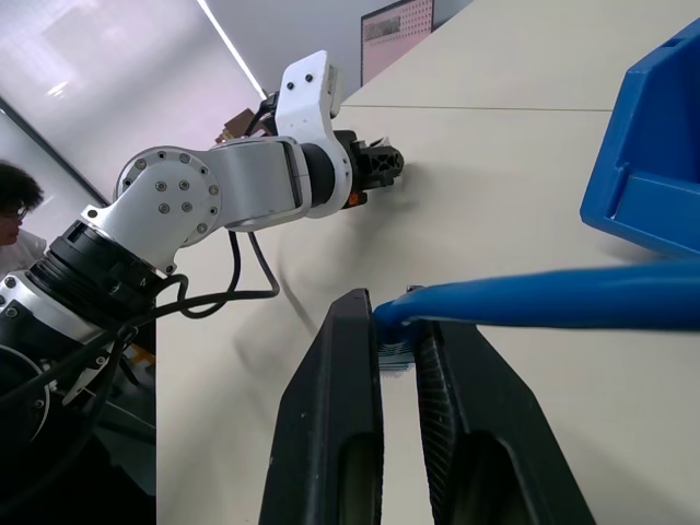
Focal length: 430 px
Question: I need to know which is nearer the camera, pixel (431, 384) or pixel (311, 310). Tell me briefly.
Answer: Should be pixel (431, 384).

Question: I want to know how far pixel (641, 107) is from the camera. Tell me briefly.
Answer: 16.5 cm, roughly.

Question: Which is the far one, pixel (289, 316) or pixel (124, 259)? Answer in a sentence.
Answer: Pixel (289, 316) is further.

Question: Taking depth into account, what's the distance between pixel (124, 259) and pixel (431, 384)? Tell me briefly.
Answer: Somewhere around 21.9 cm.

Question: So how far away from us is pixel (304, 322) in this picture? Answer in a sentence.
Answer: That's 33.8 cm.

Question: Need depth of pixel (655, 108) from the camera. Answer in a sentence.
Answer: Its depth is about 16.7 cm.

Question: How far is it from pixel (655, 108) over to pixel (641, 107)? Tell me briefly.
Answer: Roughly 0.8 cm in a straight line.

Question: Determine the distance from pixel (311, 310) to pixel (304, 322). Tell me briefly.
Answer: Roughly 1.1 cm in a straight line.

